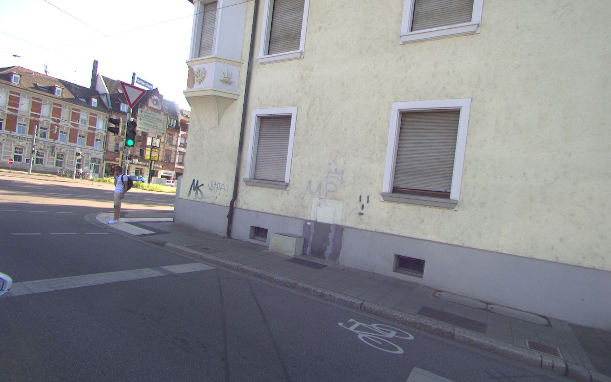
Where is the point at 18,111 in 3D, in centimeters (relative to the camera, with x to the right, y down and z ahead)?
(-4072, -1193, 4441)

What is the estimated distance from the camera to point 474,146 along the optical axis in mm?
5982

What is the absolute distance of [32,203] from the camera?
1155 centimetres

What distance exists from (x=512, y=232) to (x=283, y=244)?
4667mm

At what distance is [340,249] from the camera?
721 centimetres

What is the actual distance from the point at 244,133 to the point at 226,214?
2.30 m

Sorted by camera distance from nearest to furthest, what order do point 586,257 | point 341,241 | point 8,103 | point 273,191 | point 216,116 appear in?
point 586,257, point 341,241, point 273,191, point 216,116, point 8,103

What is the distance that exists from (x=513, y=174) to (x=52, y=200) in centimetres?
1635

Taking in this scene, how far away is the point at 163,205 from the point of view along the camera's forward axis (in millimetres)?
18325

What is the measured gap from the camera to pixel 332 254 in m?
7.30

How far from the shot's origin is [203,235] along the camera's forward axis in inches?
358

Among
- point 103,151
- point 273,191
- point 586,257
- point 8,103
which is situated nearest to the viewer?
point 586,257

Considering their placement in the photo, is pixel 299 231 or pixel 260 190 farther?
pixel 260 190

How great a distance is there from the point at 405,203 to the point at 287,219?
9.83 feet

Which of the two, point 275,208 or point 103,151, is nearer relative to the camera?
point 275,208

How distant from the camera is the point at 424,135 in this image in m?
6.62

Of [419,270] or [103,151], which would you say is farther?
[103,151]

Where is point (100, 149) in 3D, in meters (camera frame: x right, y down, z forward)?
(-35.46, -8.30, 54.02)

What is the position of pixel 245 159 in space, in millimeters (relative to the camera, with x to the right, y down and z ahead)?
(-1764, -1108, 8993)

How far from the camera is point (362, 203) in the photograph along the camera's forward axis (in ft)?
23.2

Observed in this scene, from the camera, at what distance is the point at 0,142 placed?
43.1 meters

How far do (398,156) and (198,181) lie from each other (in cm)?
619

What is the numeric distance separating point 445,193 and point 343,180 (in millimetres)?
2191
